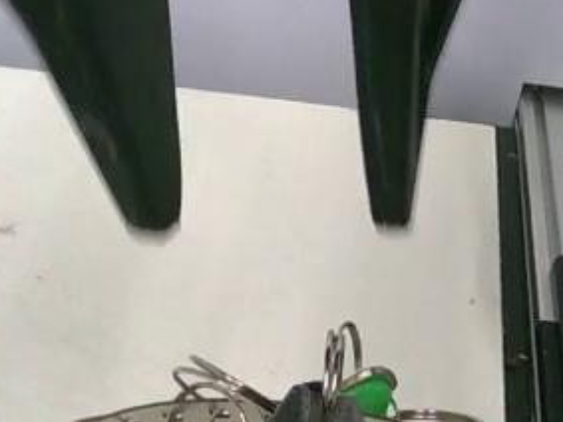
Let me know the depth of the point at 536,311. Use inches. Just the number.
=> 18.5
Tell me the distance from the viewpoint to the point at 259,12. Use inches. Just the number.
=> 25.8
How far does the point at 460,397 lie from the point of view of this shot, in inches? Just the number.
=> 16.6
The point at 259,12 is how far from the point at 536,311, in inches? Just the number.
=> 13.2
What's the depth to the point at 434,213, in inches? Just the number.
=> 21.2
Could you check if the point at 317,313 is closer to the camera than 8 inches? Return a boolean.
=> false
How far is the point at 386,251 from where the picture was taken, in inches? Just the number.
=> 20.1
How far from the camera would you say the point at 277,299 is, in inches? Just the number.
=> 18.7
